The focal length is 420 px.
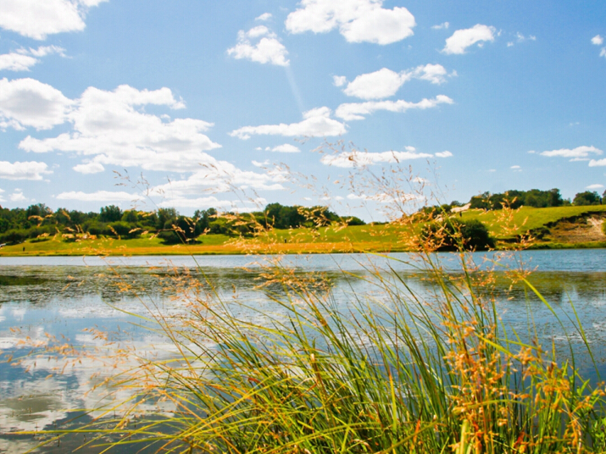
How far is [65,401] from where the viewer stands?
6115mm

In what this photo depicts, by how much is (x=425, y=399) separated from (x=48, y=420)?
5053 millimetres

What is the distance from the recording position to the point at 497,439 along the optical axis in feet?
8.25

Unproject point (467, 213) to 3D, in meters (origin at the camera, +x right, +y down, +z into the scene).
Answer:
(1.62, -0.13, 4.10)

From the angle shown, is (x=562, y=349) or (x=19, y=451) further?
(x=562, y=349)

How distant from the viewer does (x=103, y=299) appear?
16.7 meters

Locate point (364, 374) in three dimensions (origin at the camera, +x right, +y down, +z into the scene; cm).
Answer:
(42, 99, 282)

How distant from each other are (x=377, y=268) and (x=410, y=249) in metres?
0.40

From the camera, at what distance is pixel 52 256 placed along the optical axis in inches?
3199

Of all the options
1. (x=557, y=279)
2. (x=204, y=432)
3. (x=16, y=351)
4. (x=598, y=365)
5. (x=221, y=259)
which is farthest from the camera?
(x=221, y=259)

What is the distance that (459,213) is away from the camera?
3.50 metres

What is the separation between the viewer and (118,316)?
12603 millimetres

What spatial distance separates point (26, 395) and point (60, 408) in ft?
3.39

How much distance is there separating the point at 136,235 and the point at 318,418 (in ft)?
7.90

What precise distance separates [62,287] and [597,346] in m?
22.7

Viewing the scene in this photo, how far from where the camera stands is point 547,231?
76.9m

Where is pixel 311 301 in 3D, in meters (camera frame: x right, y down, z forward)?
(0.06, 0.53, 2.97)

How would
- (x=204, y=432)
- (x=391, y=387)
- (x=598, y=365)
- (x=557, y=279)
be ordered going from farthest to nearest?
1. (x=557, y=279)
2. (x=598, y=365)
3. (x=204, y=432)
4. (x=391, y=387)

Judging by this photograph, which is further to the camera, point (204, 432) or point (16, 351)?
point (16, 351)

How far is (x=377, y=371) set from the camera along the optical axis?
3.07 m

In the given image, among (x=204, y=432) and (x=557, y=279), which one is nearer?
(x=204, y=432)

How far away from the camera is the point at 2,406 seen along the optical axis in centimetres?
604

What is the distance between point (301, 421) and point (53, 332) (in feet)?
31.9
